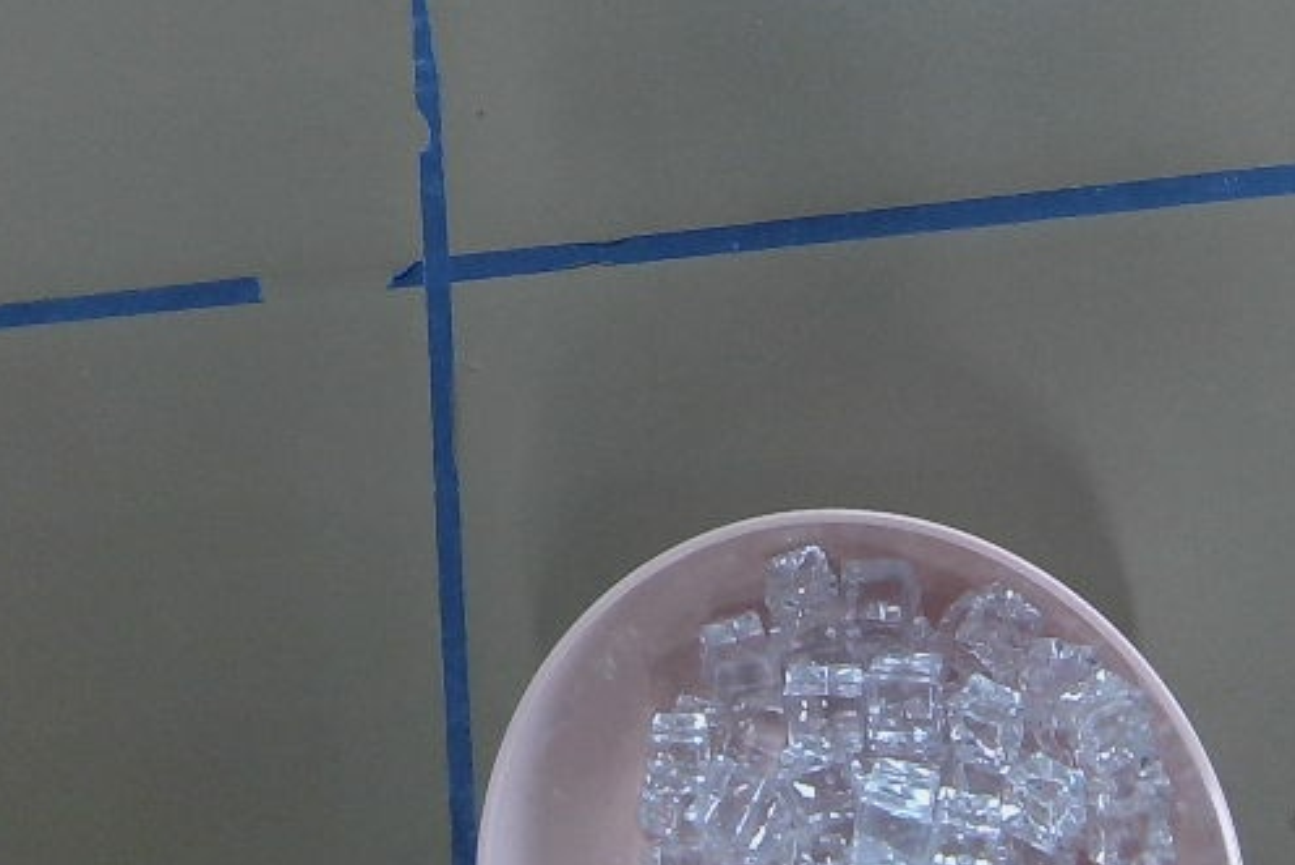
<question>Tell me the distance from the viewpoint to the ice near (904, 680). Answer in millimetres.</question>
<answer>376</answer>
<question>If you stretched a string from the ice near (904, 680) straight to the pink bowl near (557, 829), how long would it be? Answer in millimetres.</question>
<answer>114</answer>
<question>Set the gripper width for the ice near (904, 680): how wide is it? Answer in millimetres.</question>
<answer>23</answer>
